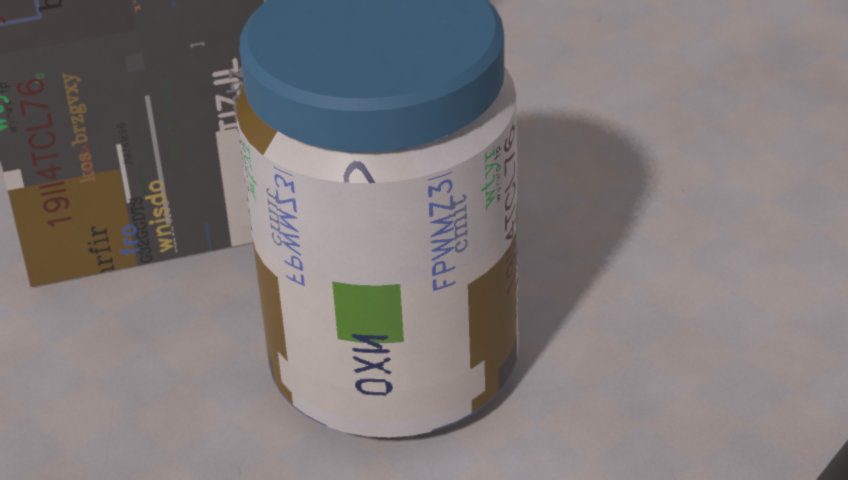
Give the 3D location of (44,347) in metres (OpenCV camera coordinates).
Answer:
(-0.106, 0.030, 0.491)

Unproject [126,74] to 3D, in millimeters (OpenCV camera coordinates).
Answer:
(-80, -45, 475)

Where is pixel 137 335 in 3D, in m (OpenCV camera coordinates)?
(-0.080, 0.027, 0.493)

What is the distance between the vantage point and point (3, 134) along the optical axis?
47.6 centimetres

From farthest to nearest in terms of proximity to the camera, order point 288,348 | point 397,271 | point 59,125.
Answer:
point 59,125
point 288,348
point 397,271

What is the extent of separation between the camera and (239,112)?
421 millimetres

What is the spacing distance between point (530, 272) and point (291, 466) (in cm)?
9.8

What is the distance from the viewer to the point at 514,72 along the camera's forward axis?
0.588 m

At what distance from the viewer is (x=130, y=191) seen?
49.9 centimetres

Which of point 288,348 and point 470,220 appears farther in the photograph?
point 288,348

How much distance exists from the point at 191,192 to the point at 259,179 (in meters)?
0.093

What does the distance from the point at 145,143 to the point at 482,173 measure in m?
0.122

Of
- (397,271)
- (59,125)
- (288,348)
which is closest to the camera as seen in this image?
(397,271)

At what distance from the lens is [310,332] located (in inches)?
17.10

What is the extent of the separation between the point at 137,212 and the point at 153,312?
0.029 m

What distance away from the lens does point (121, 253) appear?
511mm

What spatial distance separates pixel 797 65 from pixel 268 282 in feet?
0.751

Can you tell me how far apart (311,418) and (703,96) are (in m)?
0.192

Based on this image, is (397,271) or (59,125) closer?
(397,271)

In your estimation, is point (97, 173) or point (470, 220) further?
point (97, 173)

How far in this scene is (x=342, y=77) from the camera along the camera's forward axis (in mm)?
396

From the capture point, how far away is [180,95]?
1.588 ft

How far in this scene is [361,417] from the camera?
17.57 inches
